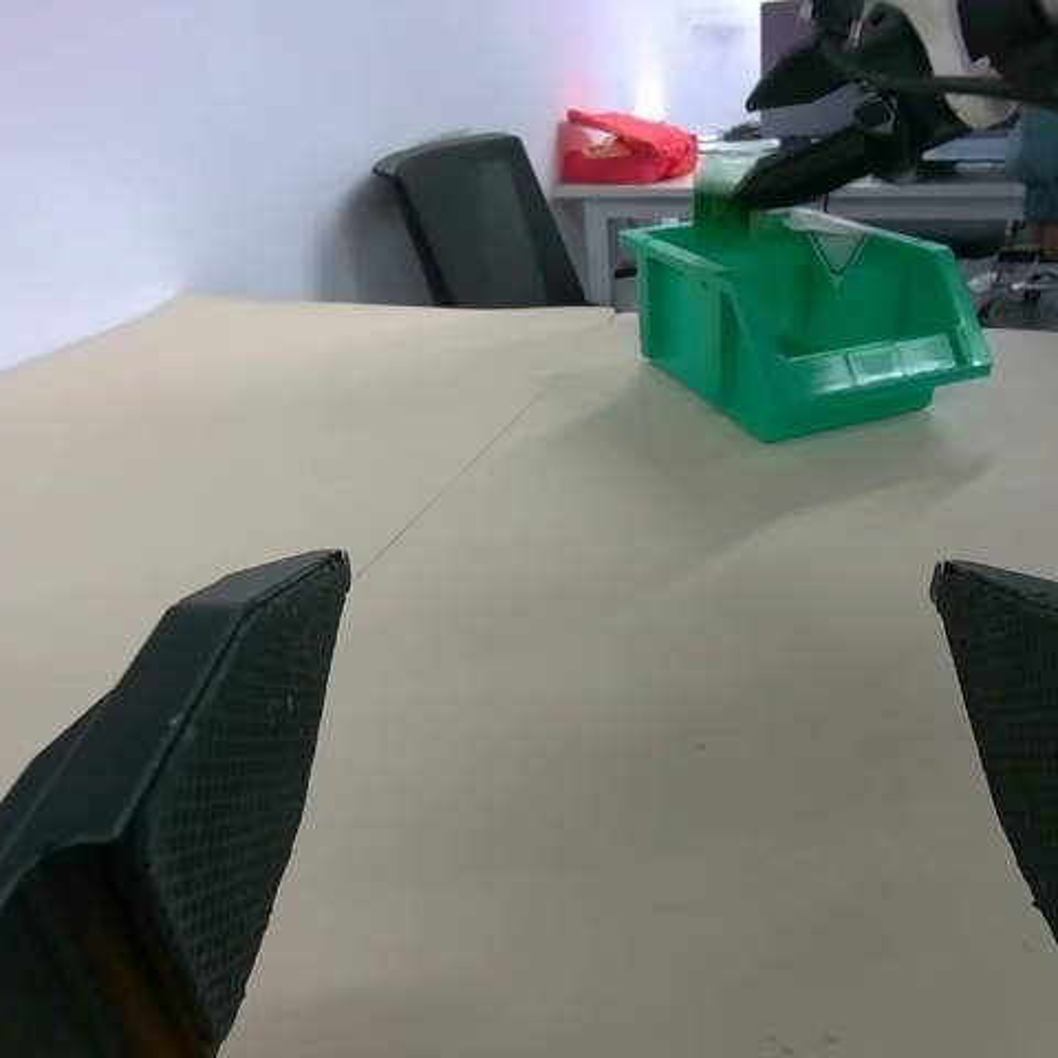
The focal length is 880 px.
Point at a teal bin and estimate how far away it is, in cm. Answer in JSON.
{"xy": [803, 322], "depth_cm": 58.6}
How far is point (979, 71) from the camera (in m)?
0.325
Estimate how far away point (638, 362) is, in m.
0.599
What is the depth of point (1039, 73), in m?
0.318
